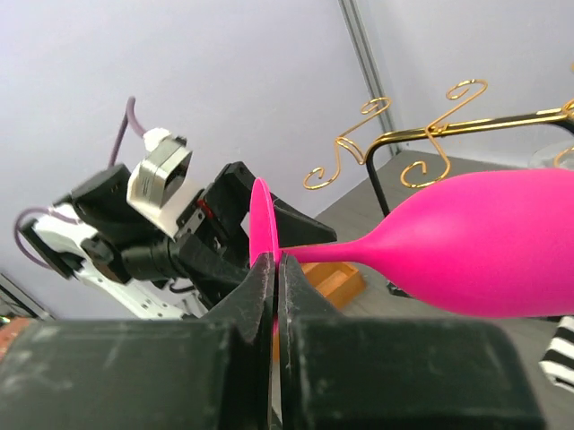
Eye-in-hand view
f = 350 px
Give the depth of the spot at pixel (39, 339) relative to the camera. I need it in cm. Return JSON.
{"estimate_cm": 3.3}

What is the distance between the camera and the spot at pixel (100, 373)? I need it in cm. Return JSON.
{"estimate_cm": 3.1}

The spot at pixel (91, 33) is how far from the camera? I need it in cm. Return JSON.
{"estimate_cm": 68.1}

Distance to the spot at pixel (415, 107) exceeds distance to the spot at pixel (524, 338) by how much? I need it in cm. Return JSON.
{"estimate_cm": 45.6}

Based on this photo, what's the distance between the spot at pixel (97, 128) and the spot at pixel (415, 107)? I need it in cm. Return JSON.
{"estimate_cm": 78.1}

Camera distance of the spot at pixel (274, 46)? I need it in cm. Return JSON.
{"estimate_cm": 84.6}

